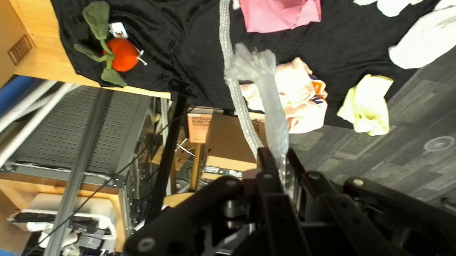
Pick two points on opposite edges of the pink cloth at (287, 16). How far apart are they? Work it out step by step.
Actual span ≈ 15.8 cm
Opposite edges: (244, 16), (320, 16)
Apparent span = 320 − 244 = 76 px
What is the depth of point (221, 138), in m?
1.224
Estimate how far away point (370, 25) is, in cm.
58.1
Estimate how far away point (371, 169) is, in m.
2.519
